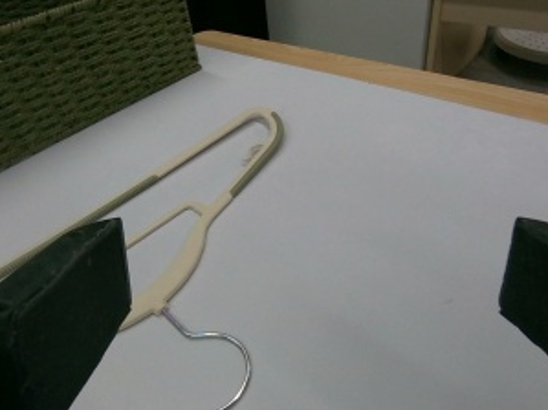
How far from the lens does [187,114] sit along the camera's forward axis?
0.446 metres

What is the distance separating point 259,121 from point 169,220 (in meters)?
0.151

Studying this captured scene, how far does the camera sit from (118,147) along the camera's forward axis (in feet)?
1.345

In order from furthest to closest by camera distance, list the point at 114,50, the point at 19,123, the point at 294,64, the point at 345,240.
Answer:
the point at 294,64, the point at 114,50, the point at 19,123, the point at 345,240

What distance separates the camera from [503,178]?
0.301 m

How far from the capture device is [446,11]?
4.391 feet

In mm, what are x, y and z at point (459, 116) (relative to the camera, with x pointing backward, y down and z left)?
(-370, -83, -173)

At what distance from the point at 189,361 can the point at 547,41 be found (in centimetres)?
191.6

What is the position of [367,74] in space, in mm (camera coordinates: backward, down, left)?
(-501, -165, -118)

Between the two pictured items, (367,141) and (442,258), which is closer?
(442,258)

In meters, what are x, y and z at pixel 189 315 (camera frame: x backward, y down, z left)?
(-0.247, 0.069, 0.052)

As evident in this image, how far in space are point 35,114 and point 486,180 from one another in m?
0.424

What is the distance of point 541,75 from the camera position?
1.603 metres

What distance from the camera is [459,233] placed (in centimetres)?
26.6

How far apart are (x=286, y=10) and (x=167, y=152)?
1.537 metres

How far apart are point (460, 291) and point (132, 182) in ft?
0.917

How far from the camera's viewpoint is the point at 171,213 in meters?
0.320

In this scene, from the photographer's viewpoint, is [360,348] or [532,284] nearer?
[532,284]

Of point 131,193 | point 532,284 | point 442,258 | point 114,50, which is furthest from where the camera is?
point 114,50

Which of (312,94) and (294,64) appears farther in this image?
(294,64)

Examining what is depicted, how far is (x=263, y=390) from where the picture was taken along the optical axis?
206 mm

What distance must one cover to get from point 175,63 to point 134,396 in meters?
0.408

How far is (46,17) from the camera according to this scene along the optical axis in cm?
38.3
